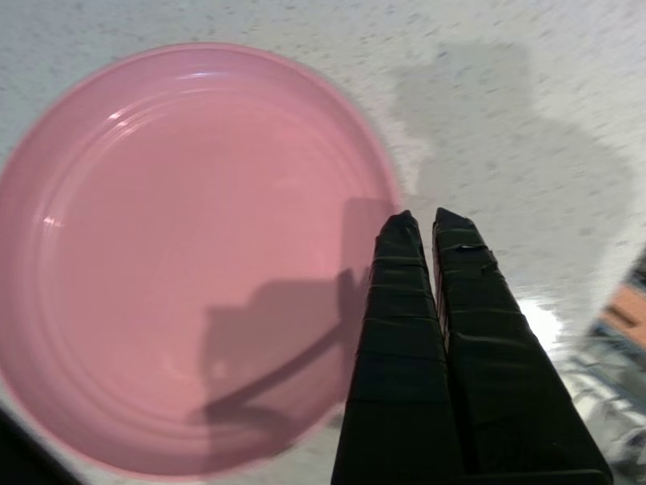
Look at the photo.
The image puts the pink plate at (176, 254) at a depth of 27.1 centimetres.
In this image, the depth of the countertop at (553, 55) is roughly 26.5 centimetres.
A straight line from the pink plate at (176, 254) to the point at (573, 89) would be 22.2 centimetres long.
